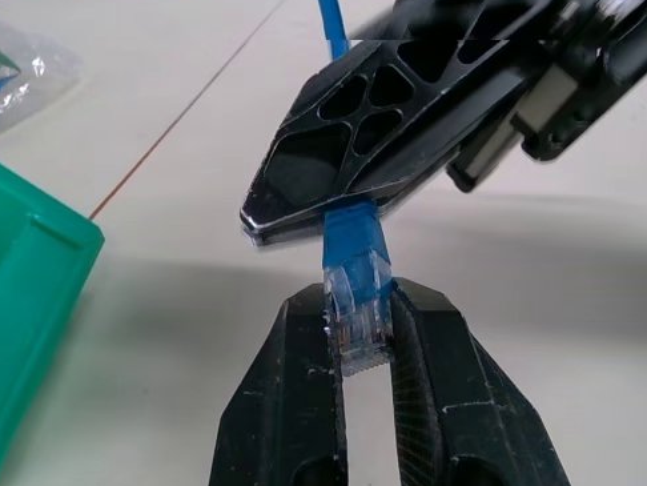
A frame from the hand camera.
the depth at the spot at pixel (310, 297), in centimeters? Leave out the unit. 8.6
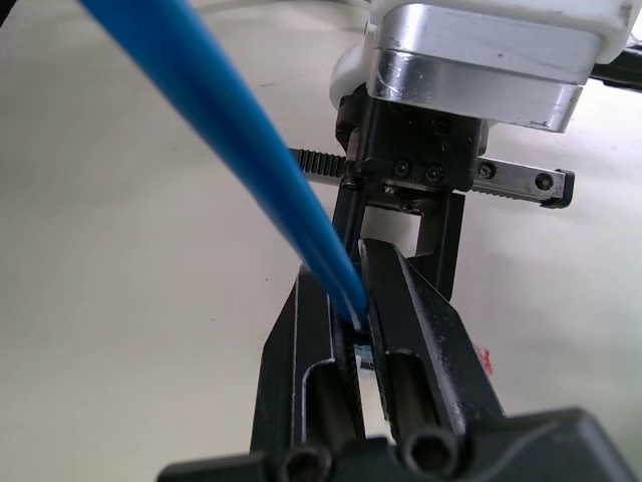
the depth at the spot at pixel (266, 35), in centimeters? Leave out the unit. 20.4
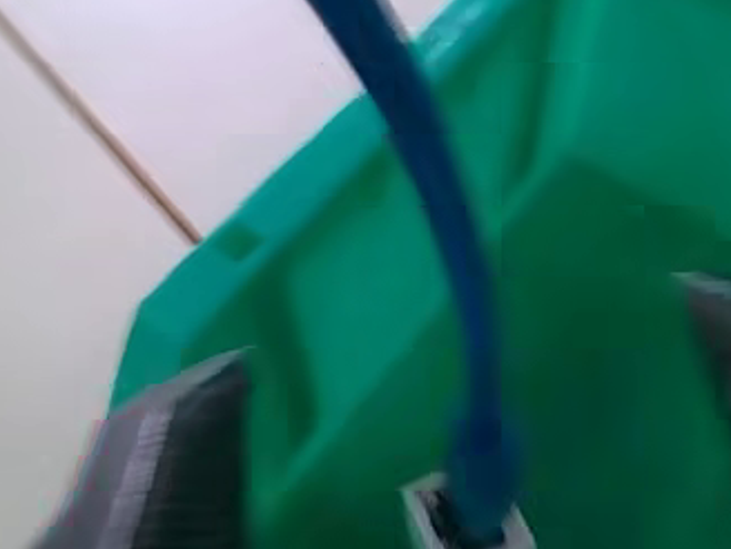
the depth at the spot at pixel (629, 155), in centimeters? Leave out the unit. 22.1
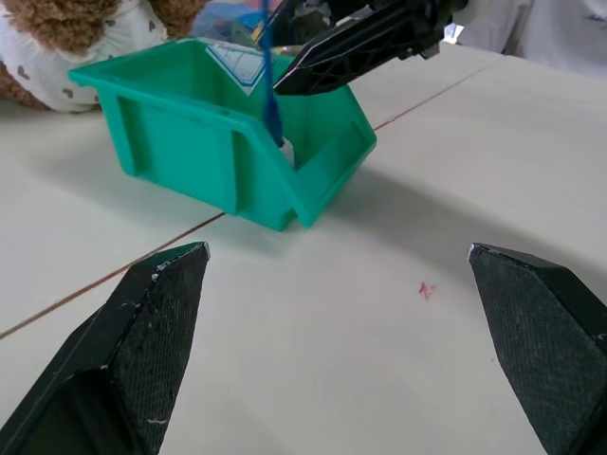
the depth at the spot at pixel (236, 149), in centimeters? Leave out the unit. 20.5
